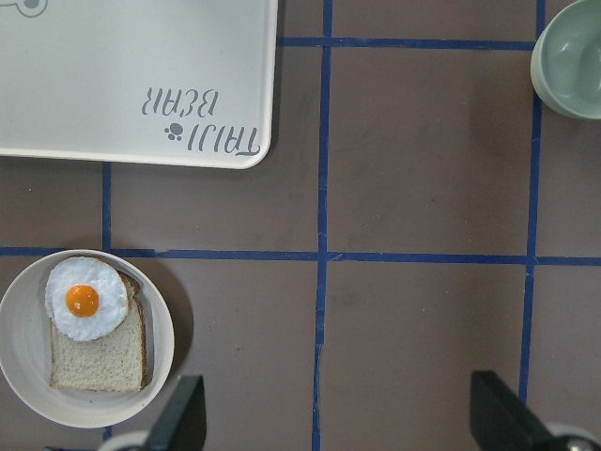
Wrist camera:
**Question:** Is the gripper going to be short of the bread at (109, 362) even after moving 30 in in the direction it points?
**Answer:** no

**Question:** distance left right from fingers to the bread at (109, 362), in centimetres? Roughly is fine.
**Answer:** left 23

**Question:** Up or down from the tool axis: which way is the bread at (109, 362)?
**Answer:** down

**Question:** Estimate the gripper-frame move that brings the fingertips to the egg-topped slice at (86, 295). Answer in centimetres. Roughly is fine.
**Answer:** left 25; down 5; forward 31

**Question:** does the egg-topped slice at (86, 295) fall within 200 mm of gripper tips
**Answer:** no

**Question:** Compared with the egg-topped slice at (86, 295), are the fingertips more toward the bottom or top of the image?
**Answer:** bottom

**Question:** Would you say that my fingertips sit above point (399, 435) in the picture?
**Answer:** yes

